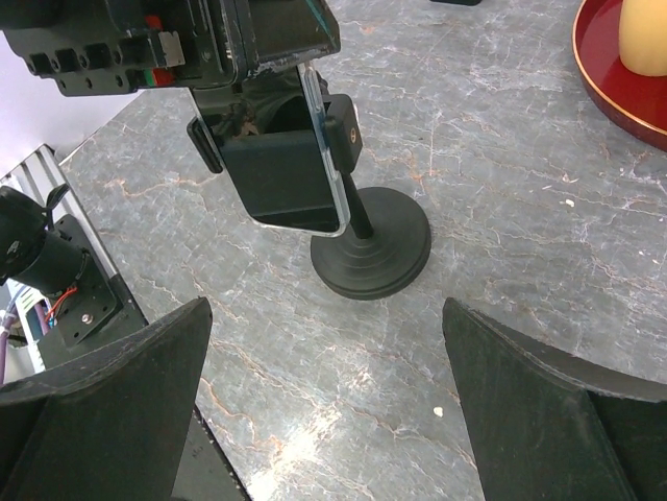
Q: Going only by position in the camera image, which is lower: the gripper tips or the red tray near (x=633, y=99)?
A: The gripper tips.
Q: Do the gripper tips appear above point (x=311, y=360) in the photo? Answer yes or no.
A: Yes.
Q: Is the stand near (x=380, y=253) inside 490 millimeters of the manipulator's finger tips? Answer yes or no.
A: Yes.
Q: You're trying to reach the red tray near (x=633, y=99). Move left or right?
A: Right.
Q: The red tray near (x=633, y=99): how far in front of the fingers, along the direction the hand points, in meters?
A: Roughly 0.25 meters.
